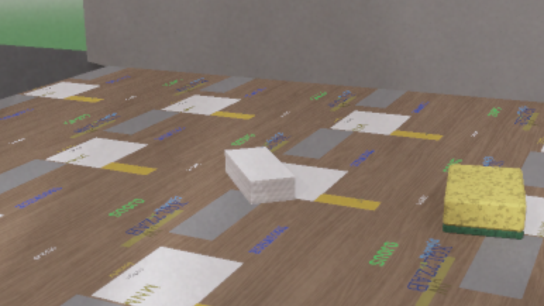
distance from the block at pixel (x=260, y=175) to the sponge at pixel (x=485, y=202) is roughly 192mm
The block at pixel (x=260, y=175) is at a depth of 704mm.
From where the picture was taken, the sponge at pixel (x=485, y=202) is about 622mm away.
